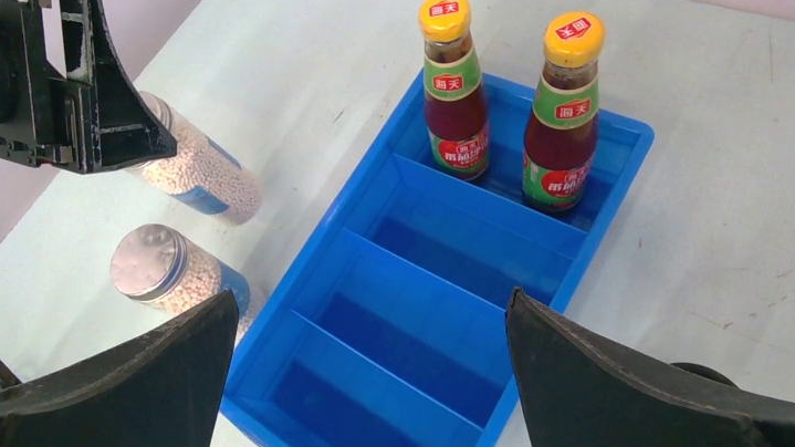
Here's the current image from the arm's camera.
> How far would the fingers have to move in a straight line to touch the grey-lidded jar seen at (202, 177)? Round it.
11 in
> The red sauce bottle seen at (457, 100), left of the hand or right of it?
right
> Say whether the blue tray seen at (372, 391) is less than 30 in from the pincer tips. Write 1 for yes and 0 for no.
1
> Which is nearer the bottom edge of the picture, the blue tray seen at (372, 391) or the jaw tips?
the blue tray seen at (372, 391)
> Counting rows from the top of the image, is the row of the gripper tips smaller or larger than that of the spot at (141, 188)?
larger
